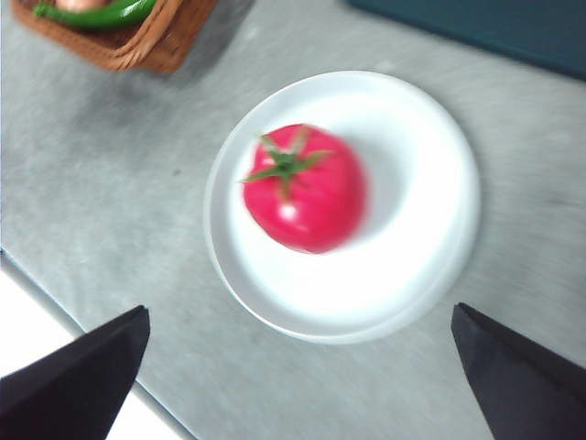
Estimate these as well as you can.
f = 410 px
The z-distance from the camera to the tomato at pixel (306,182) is 232 millimeters.
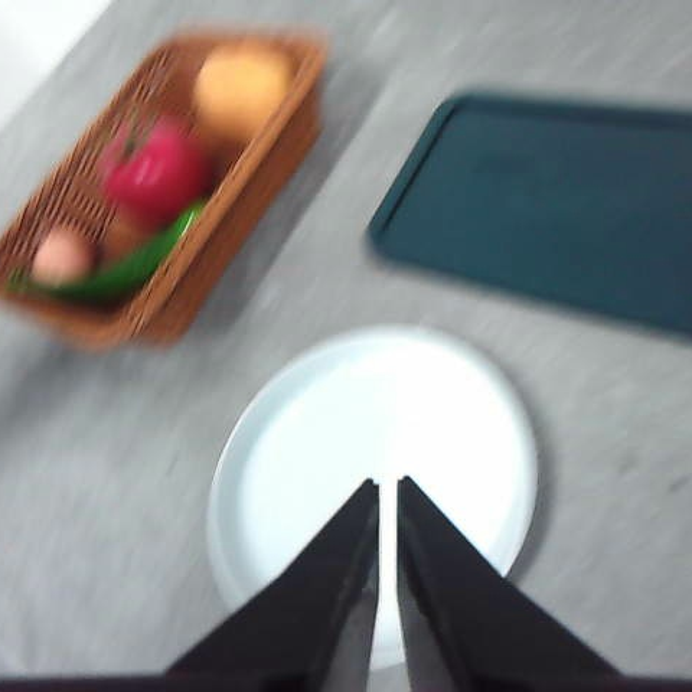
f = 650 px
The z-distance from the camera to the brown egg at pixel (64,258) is 503 millimeters.
